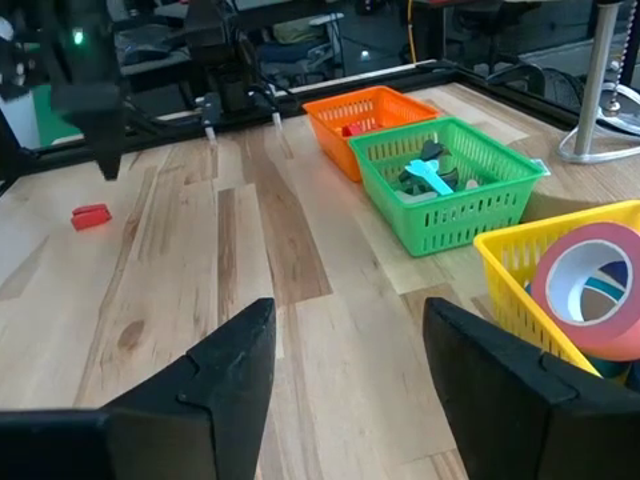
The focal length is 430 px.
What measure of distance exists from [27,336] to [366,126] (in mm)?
442

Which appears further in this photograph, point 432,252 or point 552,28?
point 552,28

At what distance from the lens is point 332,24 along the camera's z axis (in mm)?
3563

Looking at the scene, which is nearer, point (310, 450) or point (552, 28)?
point (310, 450)

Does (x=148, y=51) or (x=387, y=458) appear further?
(x=148, y=51)

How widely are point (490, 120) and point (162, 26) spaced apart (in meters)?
1.17

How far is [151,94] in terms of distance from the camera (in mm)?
1057

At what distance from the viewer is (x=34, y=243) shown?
1.531 feet

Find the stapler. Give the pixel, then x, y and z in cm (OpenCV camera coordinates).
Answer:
[91, 216], at (-25.4, -2.6, 47.5)

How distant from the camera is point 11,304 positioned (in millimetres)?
376

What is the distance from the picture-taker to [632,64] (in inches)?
113.61

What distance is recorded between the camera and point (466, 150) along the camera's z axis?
1.352 feet

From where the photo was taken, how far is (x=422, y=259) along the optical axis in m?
0.34

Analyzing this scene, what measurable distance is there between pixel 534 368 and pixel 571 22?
452.8cm

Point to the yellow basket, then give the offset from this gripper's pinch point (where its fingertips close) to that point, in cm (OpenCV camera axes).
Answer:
[520, 267], offset (11.6, -0.1, 16.1)

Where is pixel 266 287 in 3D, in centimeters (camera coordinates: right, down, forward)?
(-4.3, 3.8, 34.5)

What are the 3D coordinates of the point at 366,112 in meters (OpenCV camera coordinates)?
(0.061, -0.168, 0.571)

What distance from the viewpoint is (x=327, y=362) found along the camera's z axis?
27.2cm

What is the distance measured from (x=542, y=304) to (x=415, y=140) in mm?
256
